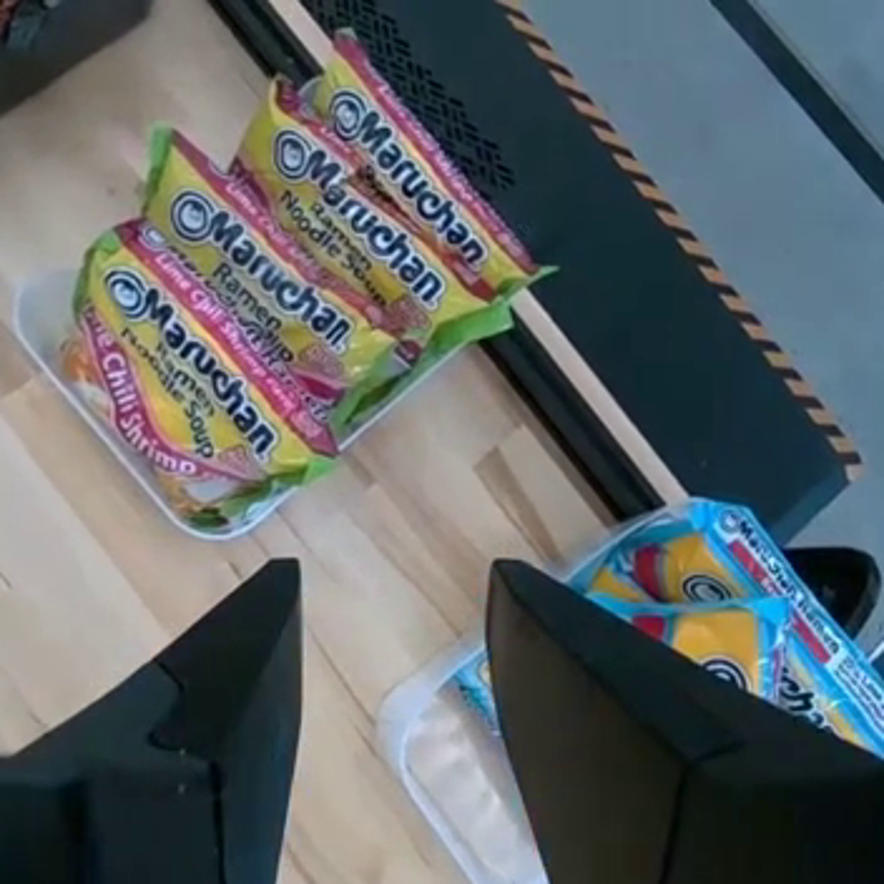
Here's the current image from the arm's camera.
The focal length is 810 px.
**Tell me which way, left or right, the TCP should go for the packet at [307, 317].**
left

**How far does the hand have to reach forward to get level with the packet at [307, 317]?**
~9.6 inches

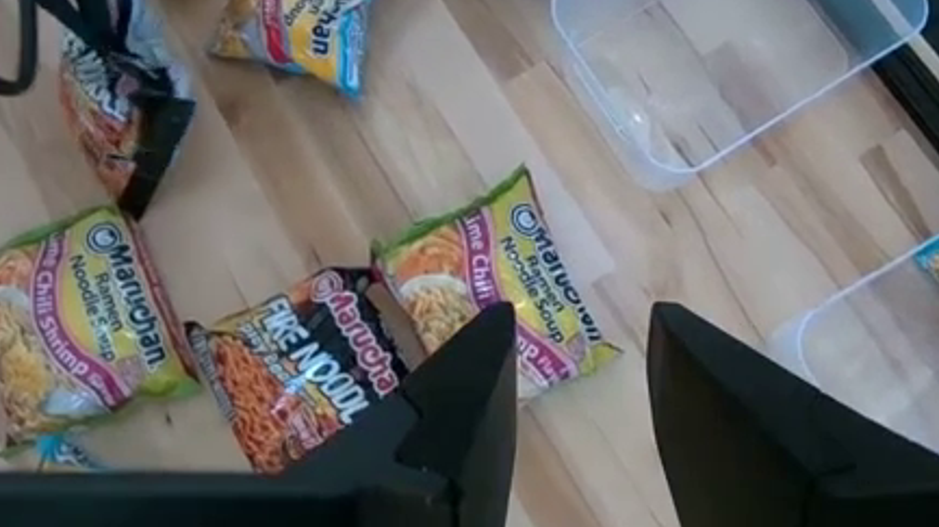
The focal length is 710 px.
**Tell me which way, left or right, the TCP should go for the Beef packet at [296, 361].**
left

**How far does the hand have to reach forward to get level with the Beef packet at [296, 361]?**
~9.9 inches

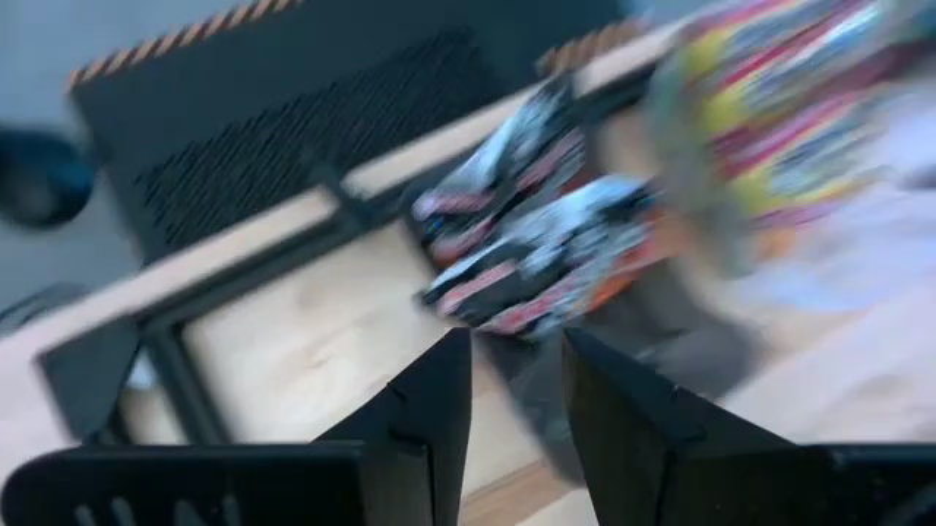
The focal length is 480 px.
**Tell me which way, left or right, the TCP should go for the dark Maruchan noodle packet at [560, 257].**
right

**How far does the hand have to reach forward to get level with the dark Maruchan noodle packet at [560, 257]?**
~5.1 inches

